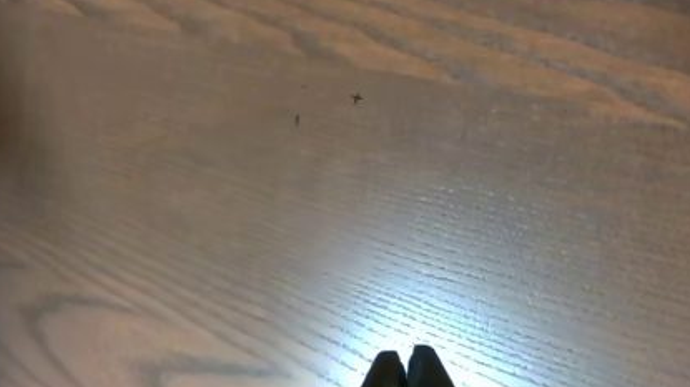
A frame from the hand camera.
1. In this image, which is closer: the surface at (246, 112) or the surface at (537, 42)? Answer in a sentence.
Of the surface at (246, 112) and the surface at (537, 42), the lower depth value goes to the surface at (537, 42).
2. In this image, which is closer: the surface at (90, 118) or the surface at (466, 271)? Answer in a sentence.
Of the surface at (90, 118) and the surface at (466, 271), the lower depth value goes to the surface at (466, 271).
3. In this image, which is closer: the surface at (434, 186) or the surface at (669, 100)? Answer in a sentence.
Of the surface at (434, 186) and the surface at (669, 100), the lower depth value goes to the surface at (669, 100).
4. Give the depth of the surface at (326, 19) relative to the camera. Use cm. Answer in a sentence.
The z-distance from the camera to the surface at (326, 19) is 30.1 cm.
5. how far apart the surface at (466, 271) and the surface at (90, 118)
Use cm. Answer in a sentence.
Measured point to point, the surface at (466, 271) and the surface at (90, 118) are 26.9 cm apart.
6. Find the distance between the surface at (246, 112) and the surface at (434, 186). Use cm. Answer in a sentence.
Taking depth into account, the surface at (246, 112) and the surface at (434, 186) are 12.3 cm apart.
